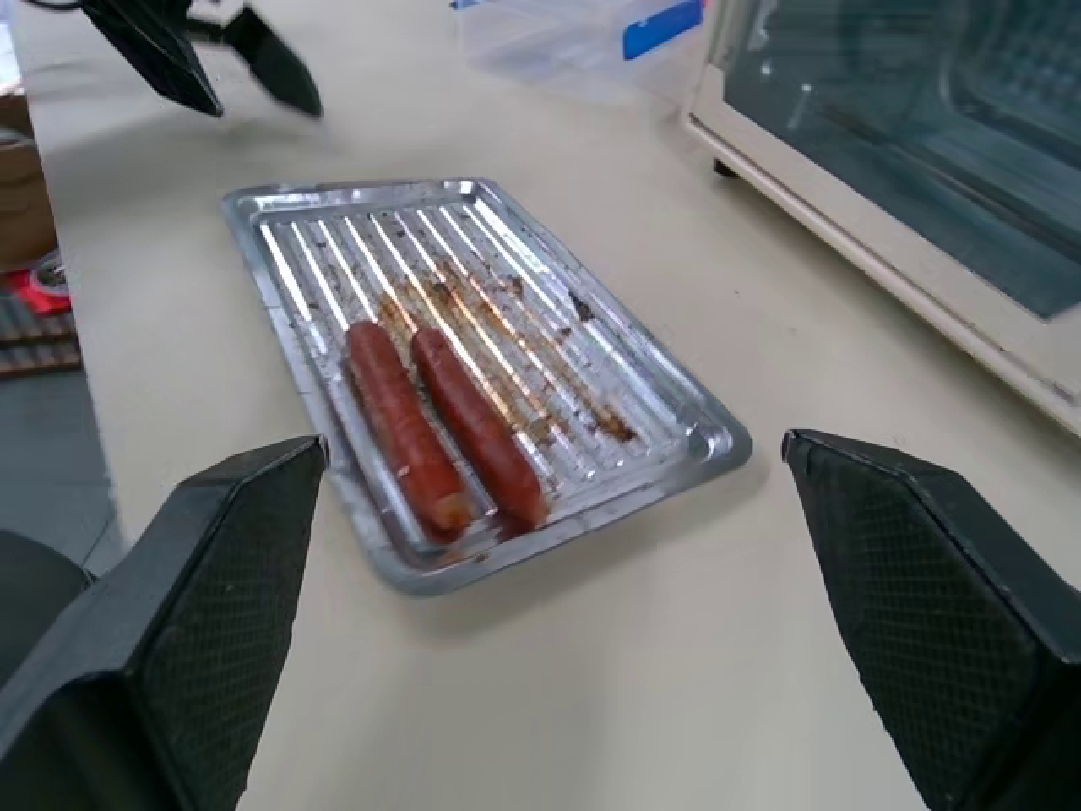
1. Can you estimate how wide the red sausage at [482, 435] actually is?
That'd be about 0.7 inches.
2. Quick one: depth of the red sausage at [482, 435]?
I'd estimate 8.9 inches.
